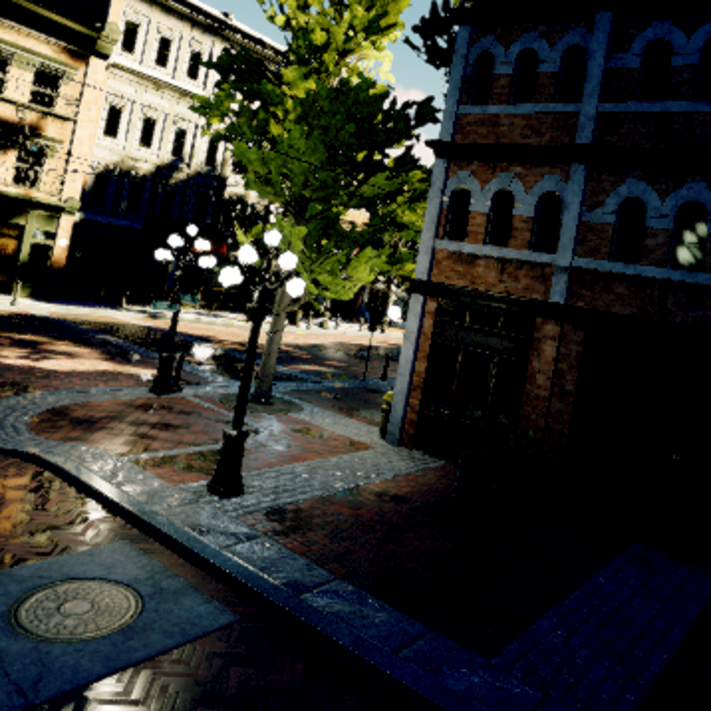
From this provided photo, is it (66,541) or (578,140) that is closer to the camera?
(66,541)

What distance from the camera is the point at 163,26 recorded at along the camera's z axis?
92.5 feet

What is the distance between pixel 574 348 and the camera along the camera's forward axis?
1080cm

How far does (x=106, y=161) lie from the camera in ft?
91.6

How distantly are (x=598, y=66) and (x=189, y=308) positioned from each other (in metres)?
26.0

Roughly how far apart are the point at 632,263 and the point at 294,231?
21.3ft

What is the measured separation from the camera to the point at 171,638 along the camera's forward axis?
6.34 meters

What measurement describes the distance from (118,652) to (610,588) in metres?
5.51

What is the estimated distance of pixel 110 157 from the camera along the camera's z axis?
28.0 metres

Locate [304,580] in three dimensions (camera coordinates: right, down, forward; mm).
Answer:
(-475, 2320, 7364)

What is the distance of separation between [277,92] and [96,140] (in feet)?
53.1

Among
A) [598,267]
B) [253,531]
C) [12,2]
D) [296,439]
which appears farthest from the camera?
[12,2]

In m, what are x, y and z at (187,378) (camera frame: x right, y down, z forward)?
(-4.17, 0.43, 17.29)

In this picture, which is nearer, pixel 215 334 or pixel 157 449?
pixel 157 449

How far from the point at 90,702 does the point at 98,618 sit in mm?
1089

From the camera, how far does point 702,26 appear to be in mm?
9184

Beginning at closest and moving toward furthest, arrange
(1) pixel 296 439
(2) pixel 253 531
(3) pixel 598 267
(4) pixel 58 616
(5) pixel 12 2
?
1. (4) pixel 58 616
2. (2) pixel 253 531
3. (3) pixel 598 267
4. (1) pixel 296 439
5. (5) pixel 12 2

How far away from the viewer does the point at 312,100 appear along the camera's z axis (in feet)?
41.9

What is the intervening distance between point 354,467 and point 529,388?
3368mm

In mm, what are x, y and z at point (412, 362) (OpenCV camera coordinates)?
(1189, 76, 12923)

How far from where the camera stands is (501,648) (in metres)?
6.52

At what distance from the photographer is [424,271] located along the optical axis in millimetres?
12709
